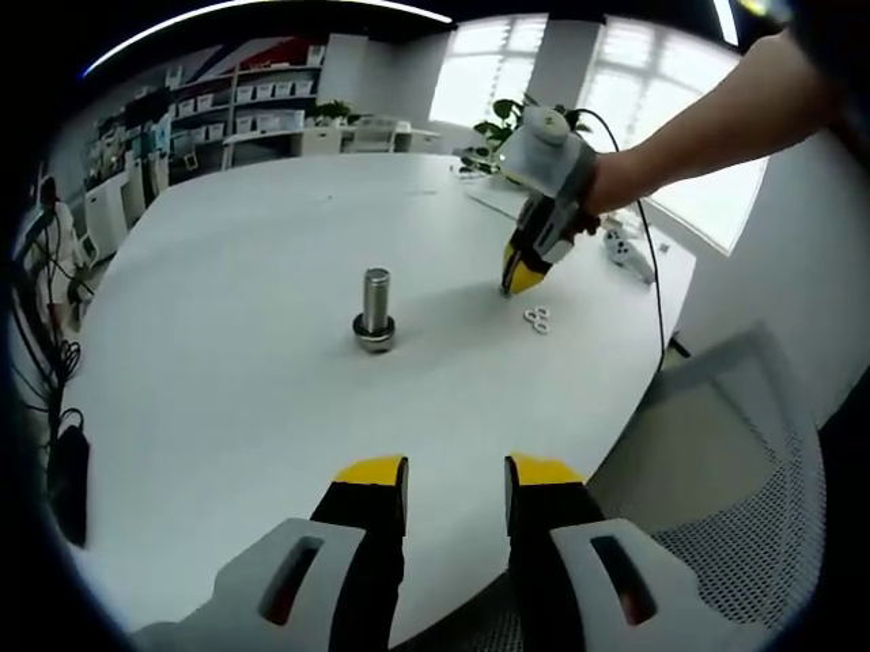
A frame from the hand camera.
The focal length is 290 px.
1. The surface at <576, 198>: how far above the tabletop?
0.146 m
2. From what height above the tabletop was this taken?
0.181 m
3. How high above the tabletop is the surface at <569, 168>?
0.171 m
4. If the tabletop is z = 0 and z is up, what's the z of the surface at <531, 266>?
0.059 m
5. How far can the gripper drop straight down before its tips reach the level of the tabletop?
0.063 m
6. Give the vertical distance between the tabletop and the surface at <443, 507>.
0.000 m
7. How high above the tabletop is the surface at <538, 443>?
0.000 m
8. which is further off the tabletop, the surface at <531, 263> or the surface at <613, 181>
The surface at <613, 181>
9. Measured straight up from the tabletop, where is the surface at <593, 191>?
0.158 m
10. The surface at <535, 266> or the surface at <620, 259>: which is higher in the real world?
The surface at <535, 266>
